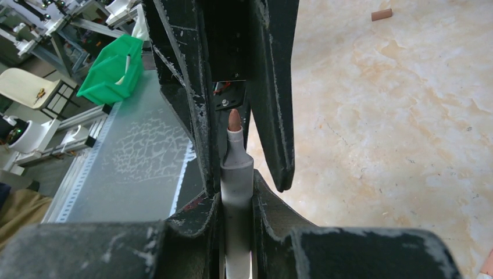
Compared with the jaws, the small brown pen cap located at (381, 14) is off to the right.
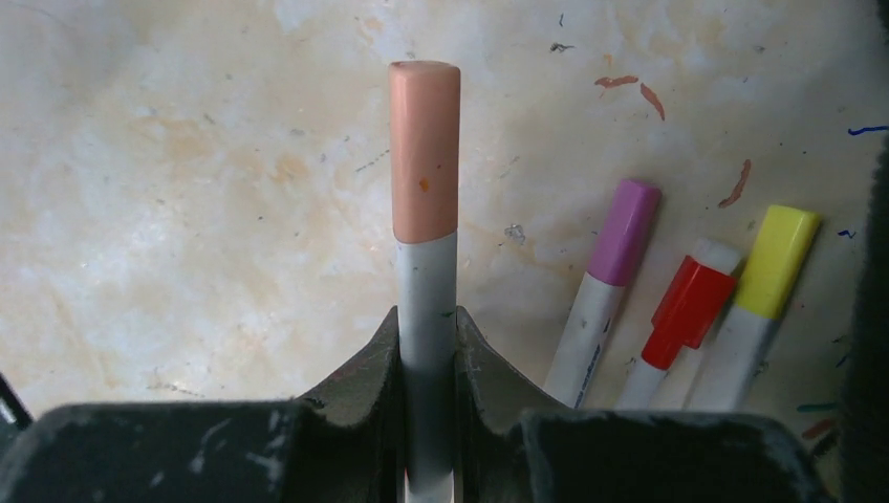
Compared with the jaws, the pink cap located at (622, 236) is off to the right.
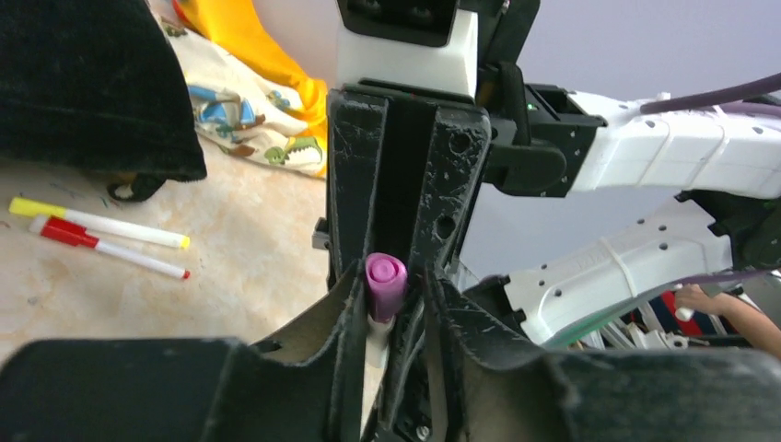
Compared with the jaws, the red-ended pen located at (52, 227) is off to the left.
